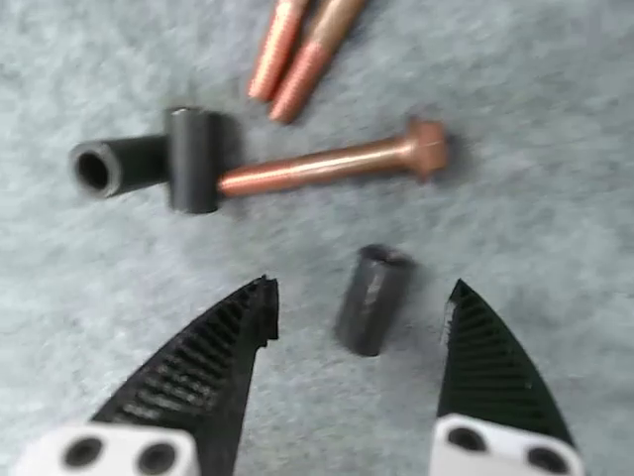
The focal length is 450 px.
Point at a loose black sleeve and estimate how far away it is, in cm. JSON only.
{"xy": [371, 298], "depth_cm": 14.1}
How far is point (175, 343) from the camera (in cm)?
10.4
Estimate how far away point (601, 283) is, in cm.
13.2
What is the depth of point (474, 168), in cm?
13.2
